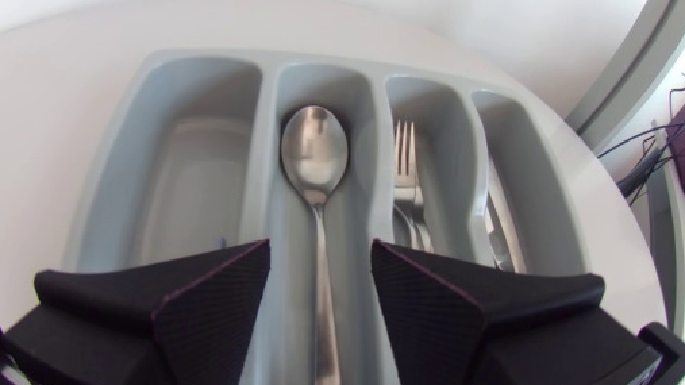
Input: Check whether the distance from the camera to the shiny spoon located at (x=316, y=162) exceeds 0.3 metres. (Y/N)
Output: N
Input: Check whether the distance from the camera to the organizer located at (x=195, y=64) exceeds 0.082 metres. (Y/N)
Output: Y
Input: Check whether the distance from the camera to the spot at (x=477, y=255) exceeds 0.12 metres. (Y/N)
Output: Y
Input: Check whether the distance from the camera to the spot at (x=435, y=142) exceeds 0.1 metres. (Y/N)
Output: Y
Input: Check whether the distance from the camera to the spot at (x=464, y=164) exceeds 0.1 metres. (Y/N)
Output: Y
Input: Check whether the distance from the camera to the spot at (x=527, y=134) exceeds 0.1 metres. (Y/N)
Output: Y
